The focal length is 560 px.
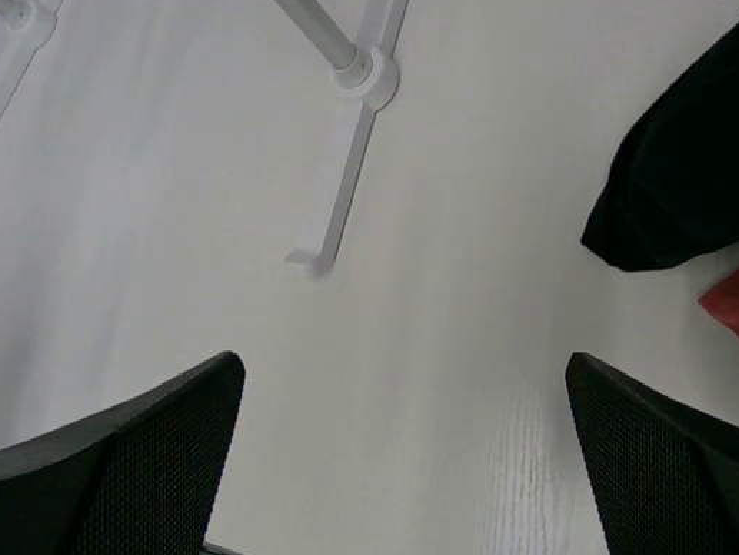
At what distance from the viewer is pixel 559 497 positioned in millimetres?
357

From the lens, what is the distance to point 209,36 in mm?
611

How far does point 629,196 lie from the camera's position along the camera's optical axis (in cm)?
32.8

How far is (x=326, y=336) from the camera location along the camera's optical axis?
46.3 centimetres

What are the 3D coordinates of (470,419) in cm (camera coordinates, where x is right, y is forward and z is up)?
(7.3, 39.5, -10.2)

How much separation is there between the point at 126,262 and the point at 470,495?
16.28 inches

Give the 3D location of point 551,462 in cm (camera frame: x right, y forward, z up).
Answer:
(12.2, 36.5, -12.4)

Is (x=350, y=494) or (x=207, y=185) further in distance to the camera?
(x=207, y=185)

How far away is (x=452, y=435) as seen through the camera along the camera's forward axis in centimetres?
39.9

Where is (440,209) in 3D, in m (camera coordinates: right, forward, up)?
(0.057, 0.444, 0.054)

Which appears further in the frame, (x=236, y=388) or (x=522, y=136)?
(x=522, y=136)

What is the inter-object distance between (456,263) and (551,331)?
0.088 m

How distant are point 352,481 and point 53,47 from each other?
26.29 inches

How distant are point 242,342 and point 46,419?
25.4cm

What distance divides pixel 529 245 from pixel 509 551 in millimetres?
212

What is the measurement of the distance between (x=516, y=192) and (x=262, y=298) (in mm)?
236

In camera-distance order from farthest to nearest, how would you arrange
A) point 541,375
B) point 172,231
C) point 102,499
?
point 172,231, point 541,375, point 102,499

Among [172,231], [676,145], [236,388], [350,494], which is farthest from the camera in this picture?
[172,231]

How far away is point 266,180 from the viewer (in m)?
0.529

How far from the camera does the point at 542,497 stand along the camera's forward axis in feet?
1.189

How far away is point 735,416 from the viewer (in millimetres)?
323

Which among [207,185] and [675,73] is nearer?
[675,73]

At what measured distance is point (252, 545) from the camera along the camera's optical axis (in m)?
0.451
